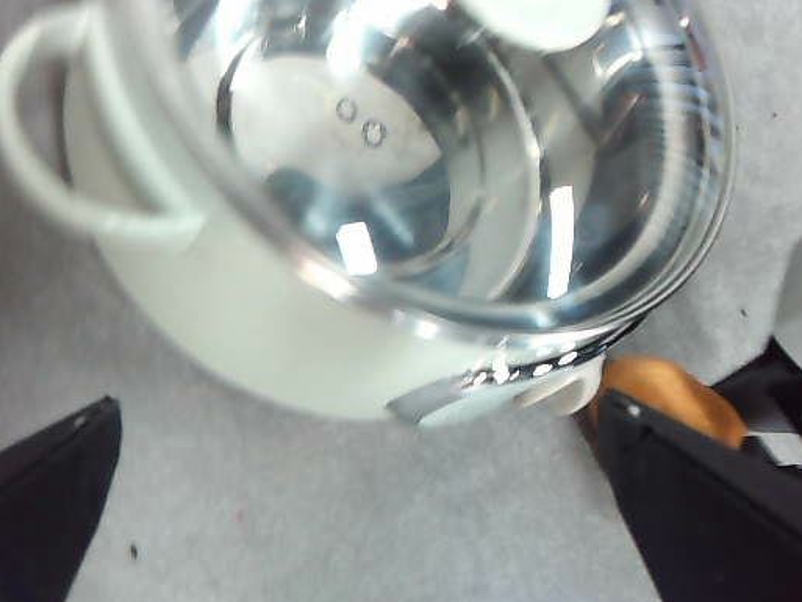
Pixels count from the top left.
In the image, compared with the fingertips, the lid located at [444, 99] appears higher.
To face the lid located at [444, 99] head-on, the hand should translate 0.045m to the right and 0.026m up.
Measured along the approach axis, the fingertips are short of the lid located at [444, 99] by 0.269m.
